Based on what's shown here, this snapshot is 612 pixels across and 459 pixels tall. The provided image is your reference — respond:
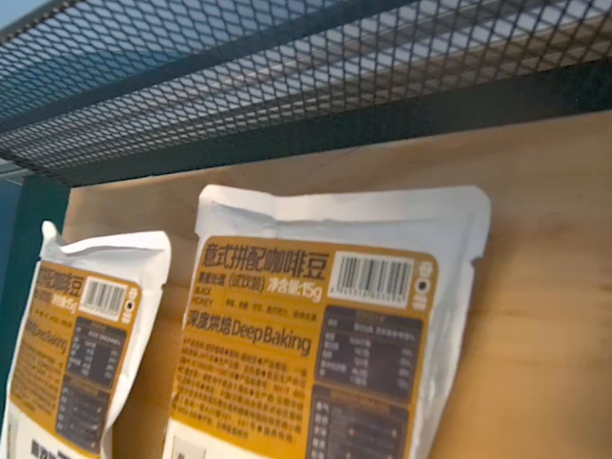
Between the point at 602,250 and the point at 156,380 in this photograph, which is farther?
the point at 156,380

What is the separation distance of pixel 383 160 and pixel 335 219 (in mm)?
23

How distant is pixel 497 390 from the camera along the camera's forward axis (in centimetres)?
13.0

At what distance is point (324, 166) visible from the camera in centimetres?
17.4

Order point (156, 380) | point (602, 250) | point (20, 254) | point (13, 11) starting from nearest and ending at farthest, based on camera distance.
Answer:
point (602, 250), point (156, 380), point (13, 11), point (20, 254)

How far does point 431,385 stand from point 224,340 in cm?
6.2

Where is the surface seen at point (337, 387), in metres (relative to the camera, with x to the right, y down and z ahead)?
(0.007, 0.037, 0.136)

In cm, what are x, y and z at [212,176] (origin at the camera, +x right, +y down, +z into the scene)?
(-3.5, -1.8, 20.2)

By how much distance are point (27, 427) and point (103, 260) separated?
2.70 inches

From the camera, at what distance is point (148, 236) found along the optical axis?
0.182 m

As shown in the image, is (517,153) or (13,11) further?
(13,11)

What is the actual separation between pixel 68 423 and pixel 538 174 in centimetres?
15.6

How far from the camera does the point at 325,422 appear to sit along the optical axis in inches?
5.32

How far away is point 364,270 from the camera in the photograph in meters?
0.142

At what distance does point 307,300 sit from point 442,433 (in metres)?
0.045

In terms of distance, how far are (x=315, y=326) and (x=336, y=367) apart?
1.2cm

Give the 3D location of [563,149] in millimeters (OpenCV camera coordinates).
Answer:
(59, -17, 136)

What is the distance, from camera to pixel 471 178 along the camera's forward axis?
0.479ft

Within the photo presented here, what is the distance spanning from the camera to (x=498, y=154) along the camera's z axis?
0.144m

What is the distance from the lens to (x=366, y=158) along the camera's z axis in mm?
166

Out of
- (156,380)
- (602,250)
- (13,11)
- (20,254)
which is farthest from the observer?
(20,254)

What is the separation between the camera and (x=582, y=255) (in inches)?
5.05
